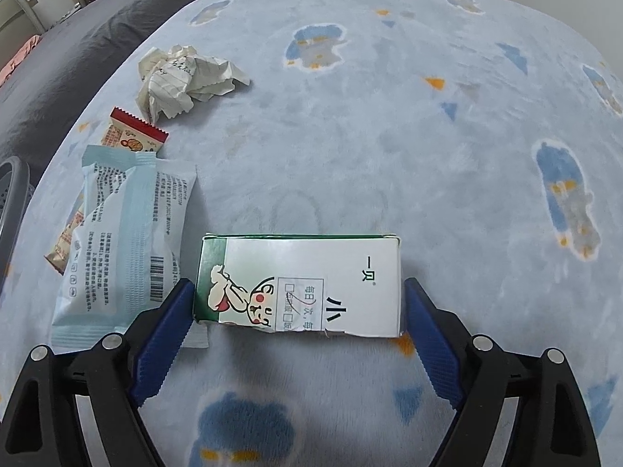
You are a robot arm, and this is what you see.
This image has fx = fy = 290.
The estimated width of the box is 3.6cm.
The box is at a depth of 10.5cm.
